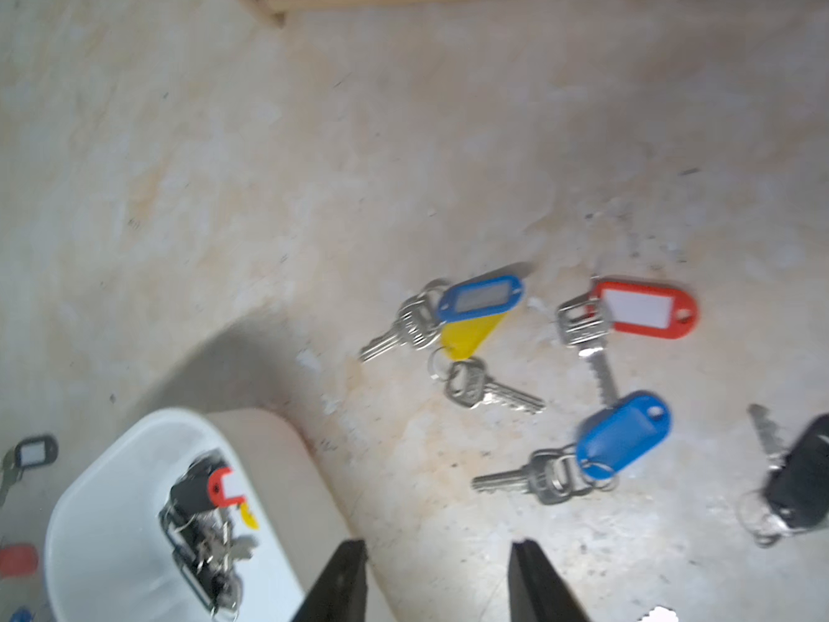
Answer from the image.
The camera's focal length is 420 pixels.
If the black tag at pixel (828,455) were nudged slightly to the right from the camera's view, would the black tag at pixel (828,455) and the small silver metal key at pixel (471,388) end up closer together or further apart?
further apart
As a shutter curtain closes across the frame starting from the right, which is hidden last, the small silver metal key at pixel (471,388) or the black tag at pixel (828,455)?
the small silver metal key
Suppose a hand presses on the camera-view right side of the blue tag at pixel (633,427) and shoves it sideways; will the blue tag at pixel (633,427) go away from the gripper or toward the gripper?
toward the gripper
